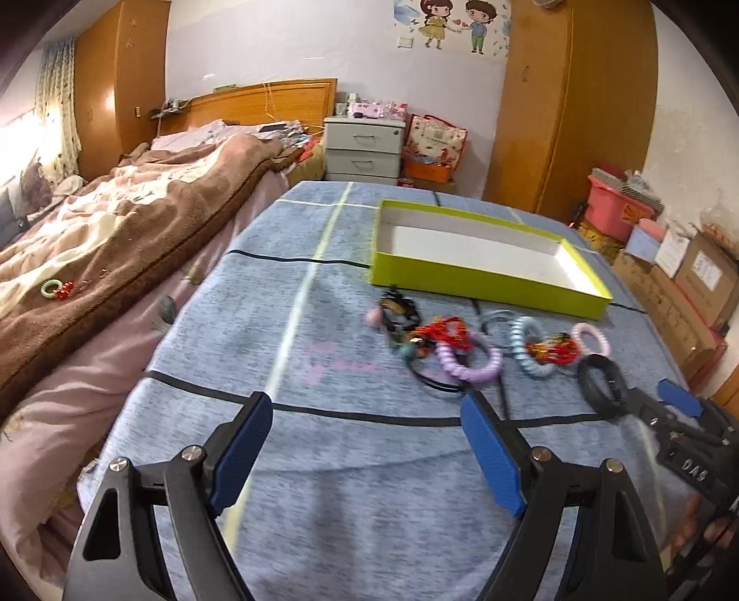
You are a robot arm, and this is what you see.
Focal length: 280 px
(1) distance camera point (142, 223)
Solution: Seen from the camera, point (142, 223) lies at a depth of 0.464 m.
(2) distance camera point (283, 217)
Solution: Seen from the camera, point (283, 217) lies at a depth of 0.359 m.
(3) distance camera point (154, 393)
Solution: Seen from the camera, point (154, 393) lies at a depth of 0.149 m.
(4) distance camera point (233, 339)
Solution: Seen from the camera, point (233, 339) lies at a depth of 0.197 m.
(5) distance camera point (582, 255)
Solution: Seen from the camera, point (582, 255) lies at a depth of 0.380 m.
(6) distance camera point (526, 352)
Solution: Seen from the camera, point (526, 352) lies at a depth of 0.192 m.
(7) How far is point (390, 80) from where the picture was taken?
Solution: The z-distance from the camera to point (390, 80) is 1.312 m.
